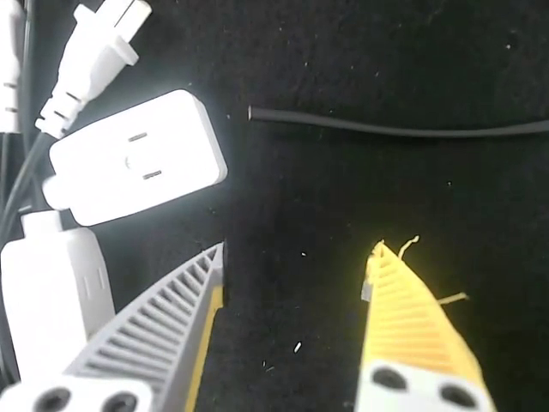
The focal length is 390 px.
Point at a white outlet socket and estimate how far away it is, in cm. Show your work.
Location: (133, 155)
Opposite edges: (44, 192), (213, 130)
Apparent size = sqrt((213 - 44)**2 + (192 - 130)**2) = 180 px
Actual size ~ 5.6 cm
Depth = focal length * actual size / apparent size = 390 * 5.6 / 180 = 12.1 cm
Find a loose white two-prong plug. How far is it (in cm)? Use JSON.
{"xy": [94, 56], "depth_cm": 12.1}
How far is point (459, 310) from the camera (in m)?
0.149
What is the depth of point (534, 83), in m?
0.145
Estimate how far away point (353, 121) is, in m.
0.143
